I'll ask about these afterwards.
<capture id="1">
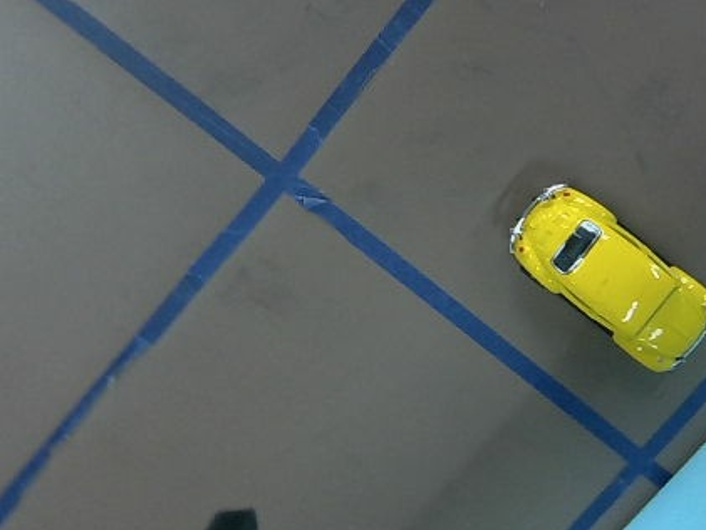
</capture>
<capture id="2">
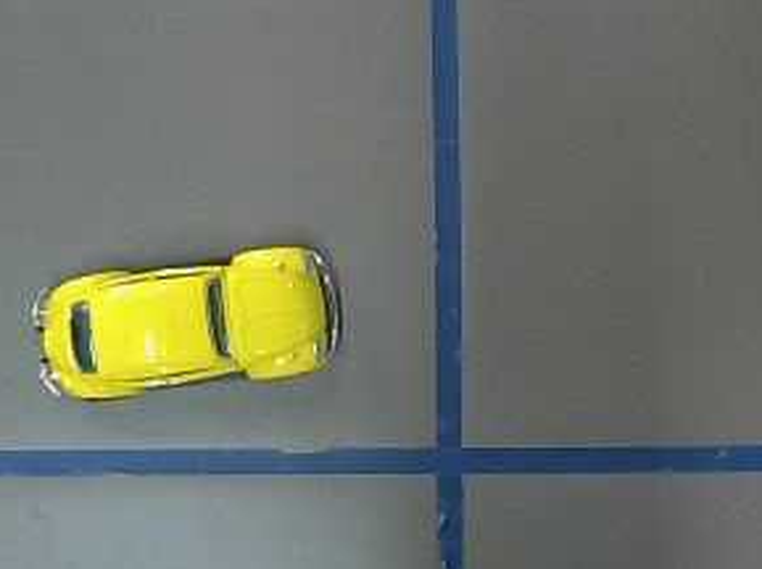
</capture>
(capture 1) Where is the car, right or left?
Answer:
right
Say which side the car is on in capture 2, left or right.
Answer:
left
